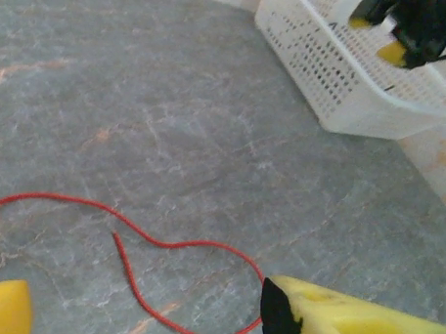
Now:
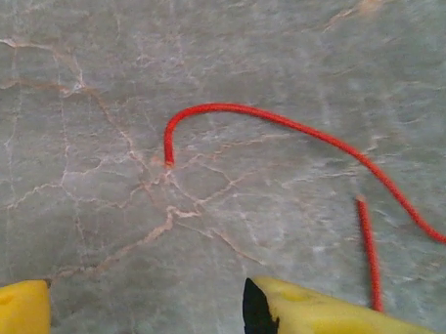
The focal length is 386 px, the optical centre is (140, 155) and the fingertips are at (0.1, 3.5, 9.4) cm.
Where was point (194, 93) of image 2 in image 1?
[9, 190]
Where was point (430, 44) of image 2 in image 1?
[137, 151]
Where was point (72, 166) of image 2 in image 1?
out of view
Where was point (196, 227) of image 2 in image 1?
[20, 262]
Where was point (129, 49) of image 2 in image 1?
out of view
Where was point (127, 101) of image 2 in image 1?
out of view
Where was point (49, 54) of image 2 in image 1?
out of view
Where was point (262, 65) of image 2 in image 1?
[47, 171]
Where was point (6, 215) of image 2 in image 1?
out of view
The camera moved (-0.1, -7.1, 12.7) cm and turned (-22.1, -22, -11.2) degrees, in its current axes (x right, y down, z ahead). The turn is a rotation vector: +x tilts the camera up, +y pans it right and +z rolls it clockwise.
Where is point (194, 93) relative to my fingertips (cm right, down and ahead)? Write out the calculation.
Match in image 1: (9, 190)
Lens distortion: small
Without the rotation = (9, 190) rotated by (22.1, 22, 11.2) degrees = (171, 27)
Parallax in y = 27 - 93 = -66 px
Pixels from centre = 27 - 155 = -128 px
Depth = (focal length * move down - pixels from centre * move ahead) / parallax = (386 * (-7.1) - (-128) * 12.7) / (-66) = (-2740.6 - (-1625.6)) / (-66) = -1115 / (-66) = 16.9 cm
Right of the camera = (x - centre x) * depth / focal length = (194 - 140) * 16.9 / 386 = 2.4 cm
Down from the camera = (y - centre y) * depth / focal length = (93 - 155) * 16.9 / 386 = -2.7 cm
Offset = (right, down, depth) - fingertips = (2.4, -2.7, 16.9) - (0.1, 3.5, 9.4) = (2.3, -6.2, 7.5) cm
Is that point where the fingertips would close? no
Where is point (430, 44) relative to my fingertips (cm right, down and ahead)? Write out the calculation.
Match in image 1: (137, 151)
Lens distortion: small
Without the rotation = (137, 151) rotated by (22.1, 22, 11.2) degrees = (318, 2)
Parallax in x = 318 - 430 = -112 px
Pixels from centre = 318 - 140 = 178 px
Depth = (focal length * move right - pixels from centre * move ahead) / parallax = (386 * (-0.1) - 178 * 12.7) / (-112) = (-38.6 - 2260.6) / (-112) = -2299.2 / (-112) = 20.5 cm
Right of the camera ~ 15.6 cm
Down from the camera ~ -6.0 cm
Offset = (right, down, depth) - fingertips = (15.6, -6.0, 20.5) - (0.1, 3.5, 9.4) = (15.5, -9.5, 11.1) cm
Is that point where the fingertips would close? no
